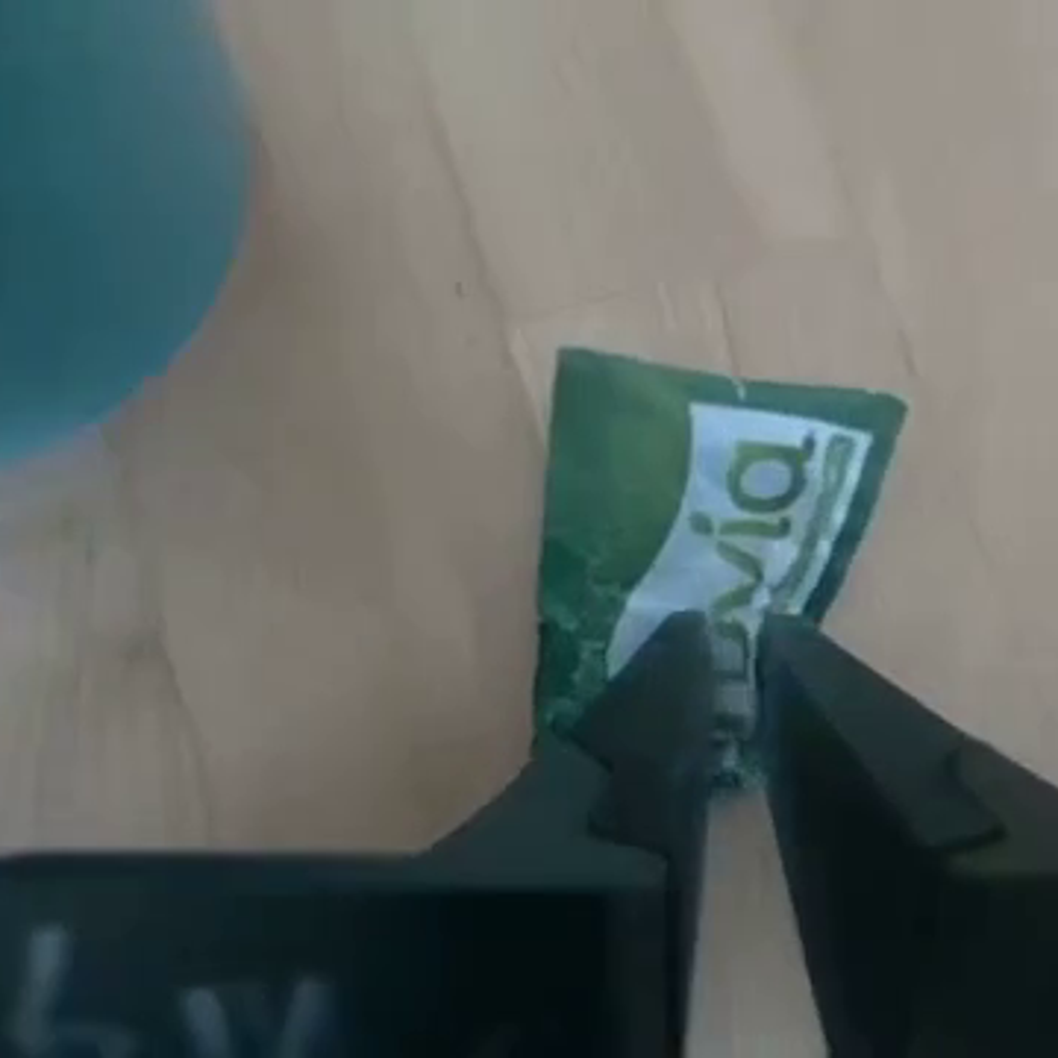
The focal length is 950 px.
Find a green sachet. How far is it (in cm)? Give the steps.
Location: (712, 468)
Edge pixels: (542, 550), (835, 593)
Size in the image = √((835 - 542)² + (593 - 550)²) = 296 px
True size ≈ 3.0 cm
Depth = focal length × true size / size in the image = 950 × 3.0 / 296 = 9.6 cm
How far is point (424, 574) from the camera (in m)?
0.093
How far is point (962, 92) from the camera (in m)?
0.108
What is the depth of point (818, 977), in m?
0.085
